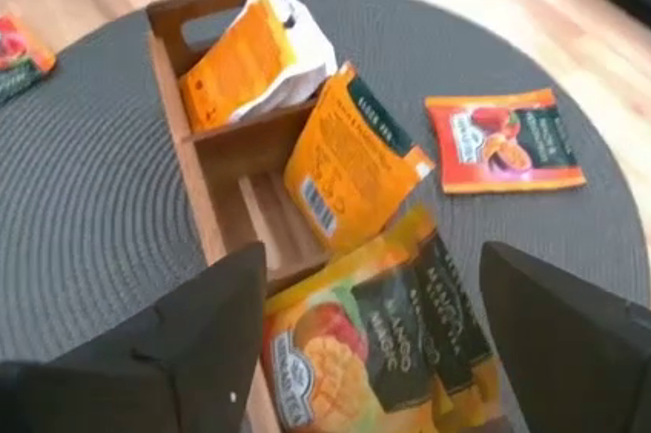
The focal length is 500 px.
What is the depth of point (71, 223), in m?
0.26
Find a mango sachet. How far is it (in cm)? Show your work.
Position in the image: (375, 329)
Edge pixels: (275, 394), (471, 304)
Apparent span = sqrt((471 - 275)^2 + (394 - 304)^2) = 216 px
Real span: about 7.5 cm
Distance from the camera = focal length * real span / apparent span = 500 * 7.5 / 216 = 17.4 cm
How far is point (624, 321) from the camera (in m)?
0.07
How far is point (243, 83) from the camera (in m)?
0.24
